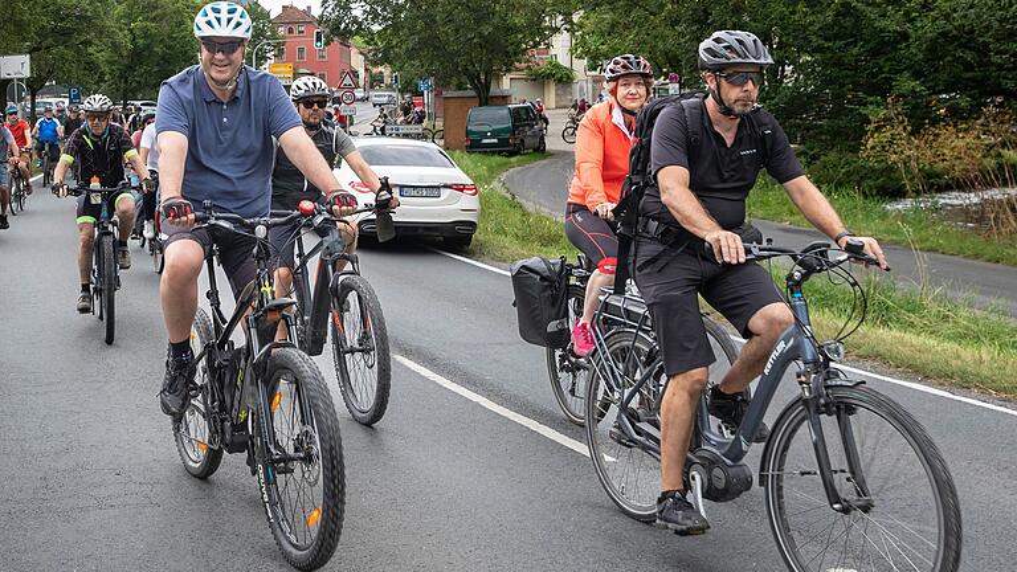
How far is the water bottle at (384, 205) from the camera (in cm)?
598.8
